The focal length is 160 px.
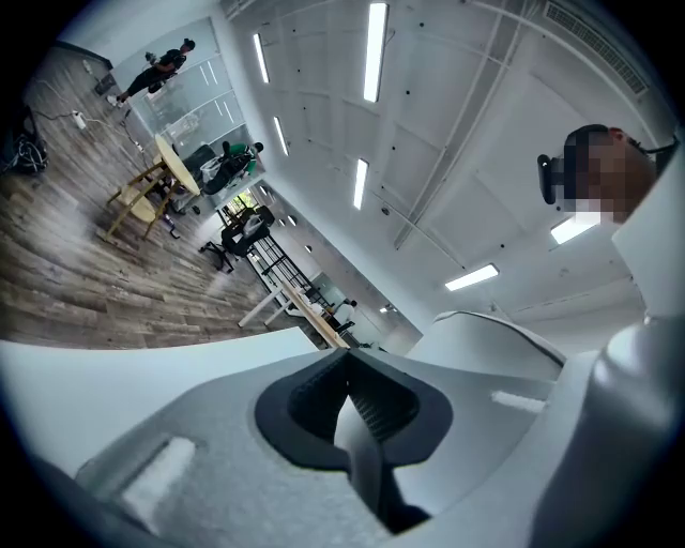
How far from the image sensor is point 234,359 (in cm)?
18.8

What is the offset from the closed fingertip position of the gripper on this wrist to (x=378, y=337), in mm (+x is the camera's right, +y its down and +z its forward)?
(1159, 2252, 5161)

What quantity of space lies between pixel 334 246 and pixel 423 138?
2.913 m

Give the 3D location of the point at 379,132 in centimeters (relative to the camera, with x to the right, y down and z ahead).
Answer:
(58.9, -234.1, 220.5)

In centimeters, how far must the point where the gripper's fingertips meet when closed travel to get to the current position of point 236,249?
236.3

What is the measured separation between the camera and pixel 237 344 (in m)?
0.221

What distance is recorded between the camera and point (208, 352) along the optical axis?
0.151 metres

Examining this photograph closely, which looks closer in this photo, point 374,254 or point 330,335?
point 330,335

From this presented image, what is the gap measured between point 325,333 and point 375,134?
3.161 metres

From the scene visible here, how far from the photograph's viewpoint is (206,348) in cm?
15.3

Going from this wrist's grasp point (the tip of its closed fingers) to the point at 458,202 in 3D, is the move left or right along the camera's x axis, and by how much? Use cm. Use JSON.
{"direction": "right", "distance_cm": 164.6}

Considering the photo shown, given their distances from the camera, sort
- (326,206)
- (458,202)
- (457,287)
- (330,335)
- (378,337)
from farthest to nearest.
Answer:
(378,337) → (326,206) → (457,287) → (458,202) → (330,335)

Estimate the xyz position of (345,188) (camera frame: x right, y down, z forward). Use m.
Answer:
(0.021, -2.285, 4.225)

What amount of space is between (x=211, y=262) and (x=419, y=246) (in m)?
3.744

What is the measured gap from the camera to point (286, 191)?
179.03 inches

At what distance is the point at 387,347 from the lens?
16.465 feet

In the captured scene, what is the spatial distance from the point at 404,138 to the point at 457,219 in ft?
4.939

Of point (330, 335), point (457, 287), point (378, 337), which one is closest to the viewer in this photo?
point (330, 335)

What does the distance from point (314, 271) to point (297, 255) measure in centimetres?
80.4

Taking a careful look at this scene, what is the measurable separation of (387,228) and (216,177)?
3533 mm

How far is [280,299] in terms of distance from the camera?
12.786 feet

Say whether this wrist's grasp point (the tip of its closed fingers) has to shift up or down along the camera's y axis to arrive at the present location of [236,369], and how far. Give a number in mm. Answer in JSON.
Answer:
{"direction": "down", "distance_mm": 79}

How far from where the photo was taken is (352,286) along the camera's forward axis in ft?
16.570

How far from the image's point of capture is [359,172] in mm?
2294

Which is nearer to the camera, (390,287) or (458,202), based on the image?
(458,202)

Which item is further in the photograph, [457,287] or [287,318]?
[287,318]

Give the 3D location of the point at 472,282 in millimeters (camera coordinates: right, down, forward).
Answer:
(1866, 164, 2000)
